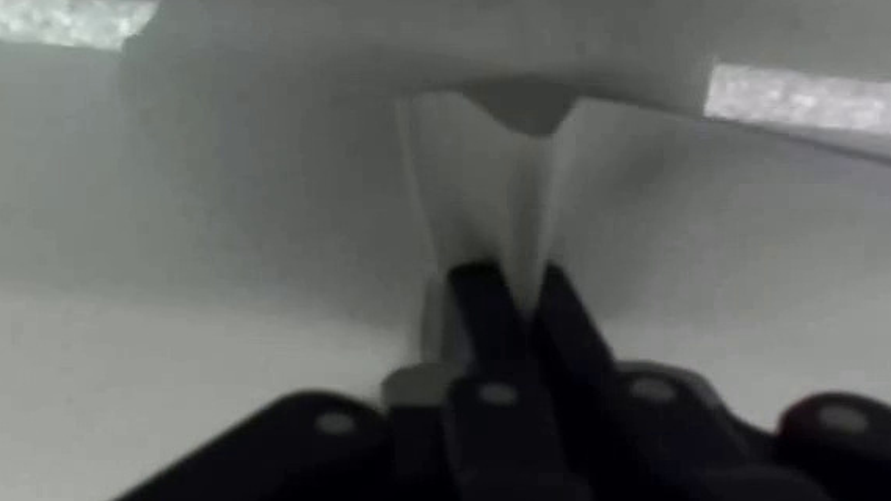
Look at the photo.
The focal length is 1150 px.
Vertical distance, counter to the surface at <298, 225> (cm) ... 0
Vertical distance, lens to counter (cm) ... 15
